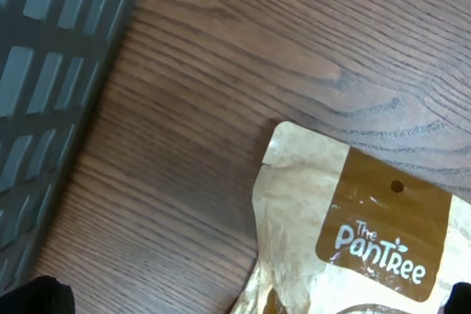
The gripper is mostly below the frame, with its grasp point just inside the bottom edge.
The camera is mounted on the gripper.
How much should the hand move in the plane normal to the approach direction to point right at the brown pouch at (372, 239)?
The alignment correction needed for the brown pouch at (372, 239) in the gripper's own frame is 0.064 m right and 0.058 m down.

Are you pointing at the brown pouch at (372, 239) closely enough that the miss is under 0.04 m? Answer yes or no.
no

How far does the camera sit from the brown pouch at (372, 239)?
By my estimate, the brown pouch at (372, 239) is 0.210 m from the camera.

